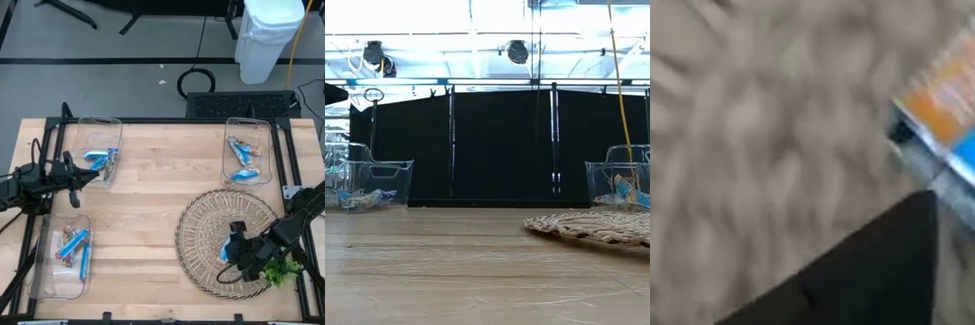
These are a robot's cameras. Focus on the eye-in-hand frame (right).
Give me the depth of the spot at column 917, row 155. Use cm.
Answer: 11.6
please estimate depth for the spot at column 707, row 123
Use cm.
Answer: 14.8
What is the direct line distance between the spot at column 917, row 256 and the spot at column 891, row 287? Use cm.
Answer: 1.2
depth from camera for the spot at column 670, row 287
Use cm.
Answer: 14.7
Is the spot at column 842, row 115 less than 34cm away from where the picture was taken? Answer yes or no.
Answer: Yes
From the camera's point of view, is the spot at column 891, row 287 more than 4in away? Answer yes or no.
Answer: No
